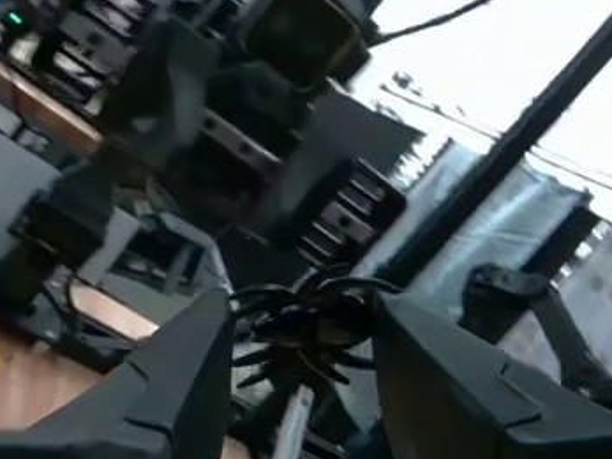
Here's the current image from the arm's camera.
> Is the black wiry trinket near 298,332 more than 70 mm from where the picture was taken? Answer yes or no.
Yes
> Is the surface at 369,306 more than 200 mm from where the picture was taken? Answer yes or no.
No
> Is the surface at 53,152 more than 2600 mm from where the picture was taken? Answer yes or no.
No
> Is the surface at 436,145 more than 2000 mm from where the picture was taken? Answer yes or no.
Yes
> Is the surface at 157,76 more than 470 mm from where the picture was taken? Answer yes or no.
No
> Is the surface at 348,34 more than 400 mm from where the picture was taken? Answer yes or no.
No
